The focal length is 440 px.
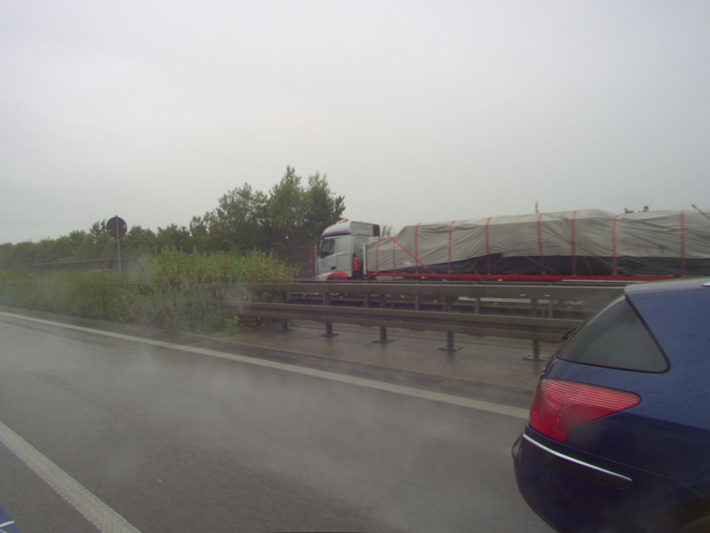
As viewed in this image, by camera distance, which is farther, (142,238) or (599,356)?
(142,238)

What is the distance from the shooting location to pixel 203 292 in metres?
11.3

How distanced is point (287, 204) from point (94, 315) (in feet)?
103

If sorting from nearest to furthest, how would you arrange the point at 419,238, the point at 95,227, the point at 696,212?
the point at 696,212
the point at 419,238
the point at 95,227

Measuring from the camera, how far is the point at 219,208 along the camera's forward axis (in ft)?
169

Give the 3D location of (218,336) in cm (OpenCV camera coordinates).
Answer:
(-322, 159, 1023)

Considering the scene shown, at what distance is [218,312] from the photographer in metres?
10.4

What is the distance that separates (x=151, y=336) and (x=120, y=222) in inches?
245

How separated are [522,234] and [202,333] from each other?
10.5 meters

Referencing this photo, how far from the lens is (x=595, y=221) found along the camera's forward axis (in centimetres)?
1365

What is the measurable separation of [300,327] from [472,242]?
844 cm

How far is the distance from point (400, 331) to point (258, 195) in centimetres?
3878

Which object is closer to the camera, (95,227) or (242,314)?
(242,314)

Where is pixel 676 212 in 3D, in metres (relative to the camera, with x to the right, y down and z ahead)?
(8.67, -1.43, 12.73)

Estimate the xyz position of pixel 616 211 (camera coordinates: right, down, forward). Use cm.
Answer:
(761, -156, 1361)

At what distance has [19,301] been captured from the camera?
18.5m

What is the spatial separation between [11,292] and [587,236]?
23.7 m

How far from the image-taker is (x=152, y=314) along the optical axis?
11096 millimetres

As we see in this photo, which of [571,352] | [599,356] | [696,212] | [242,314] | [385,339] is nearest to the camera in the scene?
[571,352]

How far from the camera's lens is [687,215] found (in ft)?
41.6

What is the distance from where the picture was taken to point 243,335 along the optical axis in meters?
10.00

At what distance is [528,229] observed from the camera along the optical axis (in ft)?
48.6

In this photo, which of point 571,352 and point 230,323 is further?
point 230,323
